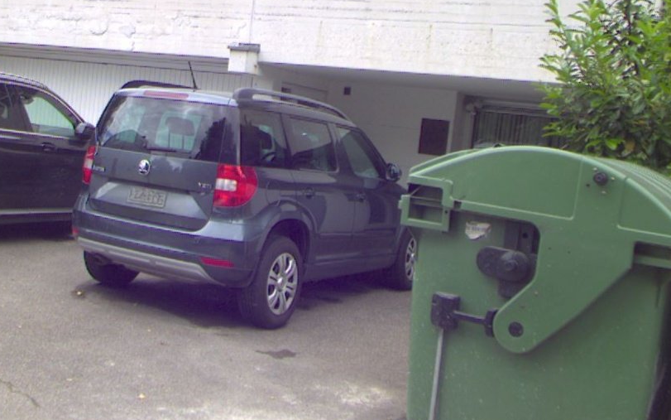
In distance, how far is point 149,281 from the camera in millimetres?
7092

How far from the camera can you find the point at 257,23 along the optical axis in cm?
975

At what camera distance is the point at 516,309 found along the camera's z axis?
3.19m

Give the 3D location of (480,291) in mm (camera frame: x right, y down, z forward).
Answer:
(548, 299, 3326)

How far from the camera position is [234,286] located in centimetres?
577

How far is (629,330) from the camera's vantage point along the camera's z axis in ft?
10.2

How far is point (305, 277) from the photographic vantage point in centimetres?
639

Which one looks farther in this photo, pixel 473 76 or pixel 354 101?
pixel 354 101

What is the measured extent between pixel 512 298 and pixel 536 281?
4.8 inches

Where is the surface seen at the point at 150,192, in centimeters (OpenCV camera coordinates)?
(-134, -12, 582)

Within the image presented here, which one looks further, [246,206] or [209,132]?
[209,132]

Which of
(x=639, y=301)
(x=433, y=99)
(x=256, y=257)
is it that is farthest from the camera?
(x=433, y=99)

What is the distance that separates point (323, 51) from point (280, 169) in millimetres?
3729

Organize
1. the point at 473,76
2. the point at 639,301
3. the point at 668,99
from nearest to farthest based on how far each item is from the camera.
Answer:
the point at 639,301 < the point at 668,99 < the point at 473,76

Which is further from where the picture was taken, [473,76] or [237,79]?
[237,79]

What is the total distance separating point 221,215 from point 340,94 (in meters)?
6.51

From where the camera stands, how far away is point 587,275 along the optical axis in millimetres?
3067

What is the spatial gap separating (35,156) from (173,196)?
9.26ft

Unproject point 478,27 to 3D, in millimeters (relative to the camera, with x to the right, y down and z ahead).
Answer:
(1476, -1847, 8772)

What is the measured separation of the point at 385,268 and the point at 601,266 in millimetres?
5036

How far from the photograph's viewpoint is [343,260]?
7043mm

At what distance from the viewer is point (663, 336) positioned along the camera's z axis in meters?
3.11

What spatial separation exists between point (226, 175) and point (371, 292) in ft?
8.97
